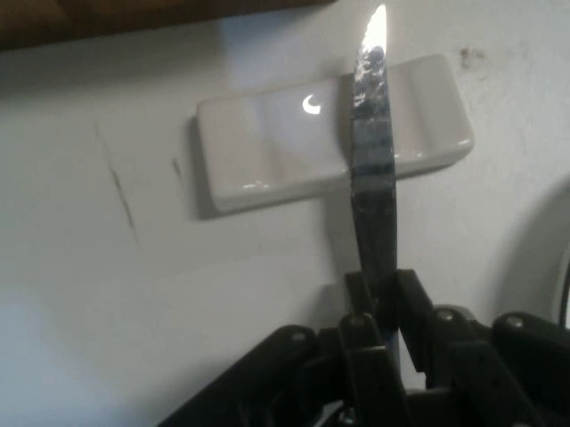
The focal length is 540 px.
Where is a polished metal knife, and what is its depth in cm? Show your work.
Pixel: (372, 173)
Opposite edges: (351, 167), (394, 166)
Size in the image = √((394 - 351)² + (167 - 166)²) = 43 px
Actual size ≈ 1.6 cm
Depth = focal length · actual size / size in the image = 540 · 1.6 / 43 = 20.1 cm
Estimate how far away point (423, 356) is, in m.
0.14
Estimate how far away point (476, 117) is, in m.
0.23
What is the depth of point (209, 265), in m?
0.21
